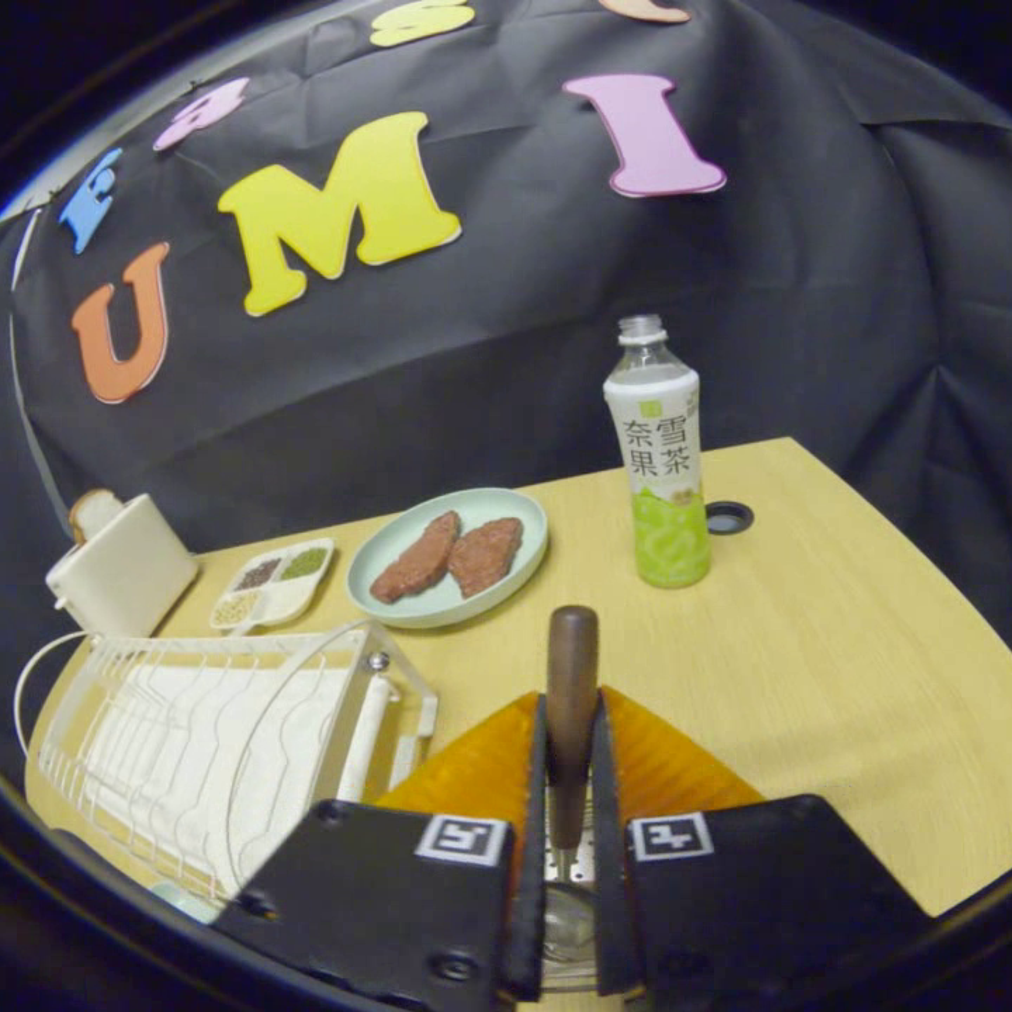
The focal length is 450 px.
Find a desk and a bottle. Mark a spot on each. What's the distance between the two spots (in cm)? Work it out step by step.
Desk: pixel (852, 661), depth ≈ 23.2 cm
Bottle: pixel (661, 457), depth ≈ 26.0 cm
Offset across the image ≈ 19.2 cm
Depth offset = 26.0 − 23.2 = 2.8 cm
Total distance = √(offset across the image² + depth offset²) = √(19.2² + 2.8²) = 19.4 cm
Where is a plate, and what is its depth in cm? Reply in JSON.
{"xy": [447, 555], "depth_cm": 40.2}
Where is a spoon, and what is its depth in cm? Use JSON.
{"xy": [571, 703], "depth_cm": 12.0}
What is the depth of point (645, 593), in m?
0.338
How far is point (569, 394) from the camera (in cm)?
57.1
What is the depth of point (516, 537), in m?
0.405
